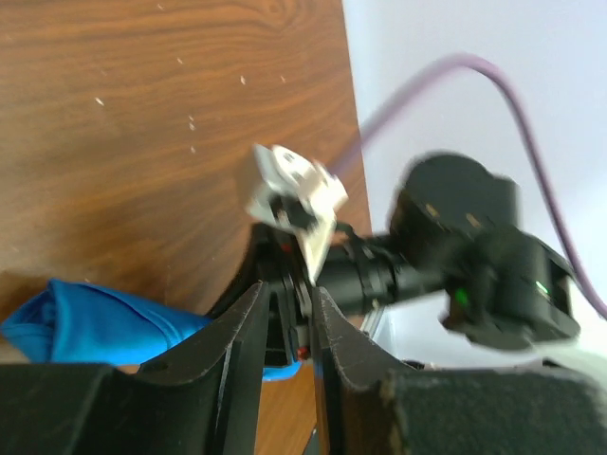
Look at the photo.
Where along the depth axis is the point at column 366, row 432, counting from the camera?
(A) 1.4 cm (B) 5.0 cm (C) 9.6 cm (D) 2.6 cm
(B)
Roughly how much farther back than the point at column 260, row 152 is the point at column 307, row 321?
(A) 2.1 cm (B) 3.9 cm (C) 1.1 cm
(B)
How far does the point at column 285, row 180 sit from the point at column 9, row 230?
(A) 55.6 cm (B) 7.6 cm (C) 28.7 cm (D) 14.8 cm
(D)
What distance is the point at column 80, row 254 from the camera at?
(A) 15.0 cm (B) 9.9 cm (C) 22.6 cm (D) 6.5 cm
(C)
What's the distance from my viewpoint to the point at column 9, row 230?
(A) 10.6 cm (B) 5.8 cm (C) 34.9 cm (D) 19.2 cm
(D)
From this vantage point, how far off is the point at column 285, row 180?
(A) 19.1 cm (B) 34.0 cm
(A)
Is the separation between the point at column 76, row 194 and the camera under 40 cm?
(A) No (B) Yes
(B)
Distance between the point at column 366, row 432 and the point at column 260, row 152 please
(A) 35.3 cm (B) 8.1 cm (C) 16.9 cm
(C)
